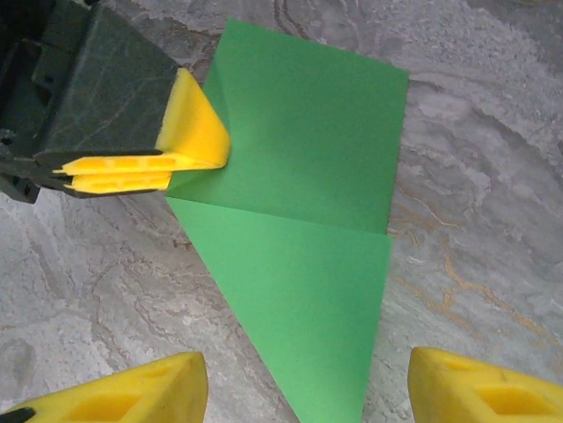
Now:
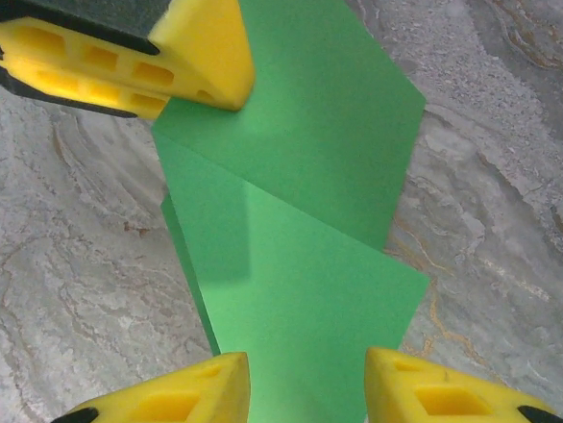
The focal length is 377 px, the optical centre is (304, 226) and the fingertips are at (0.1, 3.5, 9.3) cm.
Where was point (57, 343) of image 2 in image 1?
[140, 345]
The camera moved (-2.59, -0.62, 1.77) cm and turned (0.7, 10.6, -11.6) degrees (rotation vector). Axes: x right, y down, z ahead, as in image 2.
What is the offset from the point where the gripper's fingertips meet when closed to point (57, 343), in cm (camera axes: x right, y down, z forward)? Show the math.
Same point in image 1: (140, 345)
Lens distortion: small
With the camera's turn undone = (140, 345) rotated by (-0.7, -10.6, 11.6) degrees = (23, 317)
Shift in x = 23 − 57 = -34 px
Pixels from centre = 23 − 304 = -281 px
Depth = (focal length × move right − pixels from centre × move ahead) ÷ shift = (377 × (-2.59) − (-281) × 1.77) ÷ (-34) = (-976.43 − (-497.37)) ÷ (-34) = -479.06 ÷ (-34) = 14.1 cm
Right of the camera ≈ -9.4 cm
Down from the camera ≈ 4.5 cm
Offset = (right, down, depth) − fingertips = (-9.4, 4.5, 14.1) − (0.1, 3.5, 9.3) = (-9.5, 1.0, 4.8) cm
If I closed now, would that point be between the fingertips? no
